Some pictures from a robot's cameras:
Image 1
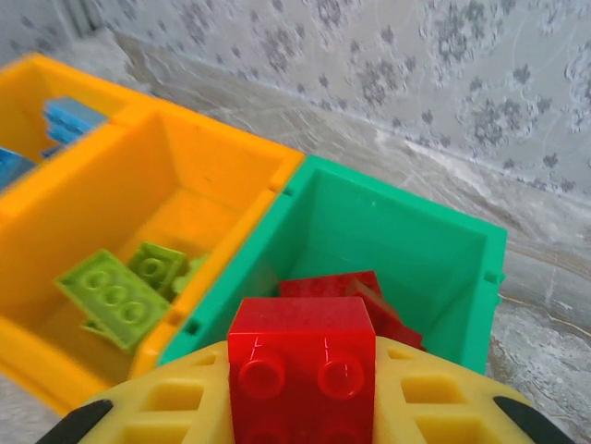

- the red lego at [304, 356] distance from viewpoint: 6.9 cm
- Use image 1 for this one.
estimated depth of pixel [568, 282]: 26.5 cm
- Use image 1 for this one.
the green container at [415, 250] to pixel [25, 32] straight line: 55.7 cm
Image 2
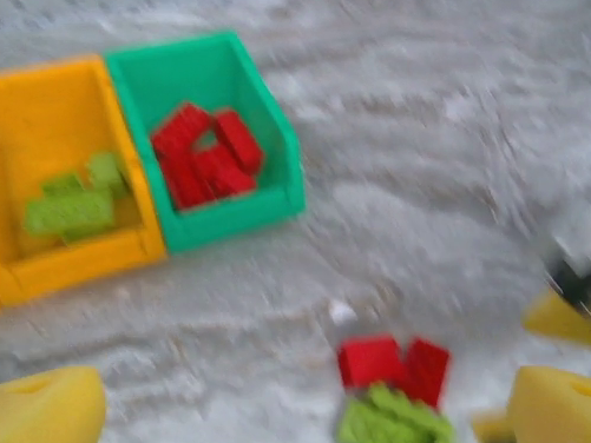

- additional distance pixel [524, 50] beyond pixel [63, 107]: 18.6 cm
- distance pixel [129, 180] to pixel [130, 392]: 16.0 cm
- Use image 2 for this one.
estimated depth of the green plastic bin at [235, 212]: 37.7 cm
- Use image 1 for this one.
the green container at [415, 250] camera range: 21.6 cm
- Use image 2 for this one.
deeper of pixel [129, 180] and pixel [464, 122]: pixel [464, 122]
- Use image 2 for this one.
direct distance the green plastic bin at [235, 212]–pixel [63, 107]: 18.8 cm
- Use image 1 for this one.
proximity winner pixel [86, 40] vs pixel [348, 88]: pixel [348, 88]
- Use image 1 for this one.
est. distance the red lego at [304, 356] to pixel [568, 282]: 28.0 cm
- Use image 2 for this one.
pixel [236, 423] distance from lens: 33.8 cm
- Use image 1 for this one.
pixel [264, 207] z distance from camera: 19.7 cm
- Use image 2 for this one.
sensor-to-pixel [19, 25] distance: 51.8 cm
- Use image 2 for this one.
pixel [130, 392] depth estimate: 34.0 cm
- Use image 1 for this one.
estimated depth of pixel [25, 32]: 46.4 cm
